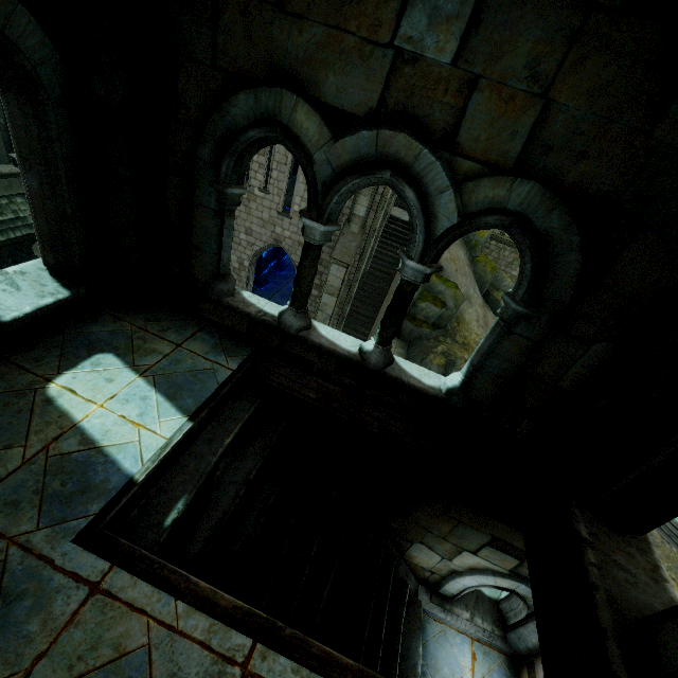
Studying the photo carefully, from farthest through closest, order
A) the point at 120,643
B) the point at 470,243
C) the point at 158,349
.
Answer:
1. the point at 470,243
2. the point at 158,349
3. the point at 120,643

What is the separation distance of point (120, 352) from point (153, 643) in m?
2.34

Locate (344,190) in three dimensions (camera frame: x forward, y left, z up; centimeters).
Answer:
(279, -5, 123)

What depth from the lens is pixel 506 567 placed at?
176 inches

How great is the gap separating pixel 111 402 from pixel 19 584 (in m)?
1.27

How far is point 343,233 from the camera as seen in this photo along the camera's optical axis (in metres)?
14.6

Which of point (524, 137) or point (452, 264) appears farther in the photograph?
point (452, 264)

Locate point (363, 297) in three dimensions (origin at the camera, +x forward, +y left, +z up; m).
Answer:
(19.53, -1.43, 2.41)

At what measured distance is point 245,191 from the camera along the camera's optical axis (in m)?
3.14

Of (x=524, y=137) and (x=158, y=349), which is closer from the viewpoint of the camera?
(x=524, y=137)

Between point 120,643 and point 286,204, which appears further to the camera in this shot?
point 286,204

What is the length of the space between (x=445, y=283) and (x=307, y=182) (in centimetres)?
2018

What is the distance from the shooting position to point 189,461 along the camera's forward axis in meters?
2.89

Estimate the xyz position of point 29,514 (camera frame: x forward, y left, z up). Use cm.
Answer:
(206, 189, -107)

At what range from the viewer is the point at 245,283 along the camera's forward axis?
18266 millimetres

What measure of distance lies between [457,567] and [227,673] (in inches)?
160

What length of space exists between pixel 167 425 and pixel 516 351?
9.97ft

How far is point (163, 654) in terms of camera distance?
177 cm

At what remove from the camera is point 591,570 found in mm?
2414

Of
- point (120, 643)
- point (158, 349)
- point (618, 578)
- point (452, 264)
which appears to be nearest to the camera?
point (120, 643)

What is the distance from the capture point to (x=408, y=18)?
2.14 metres

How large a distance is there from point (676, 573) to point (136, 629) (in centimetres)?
3204

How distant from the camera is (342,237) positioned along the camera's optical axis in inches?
573
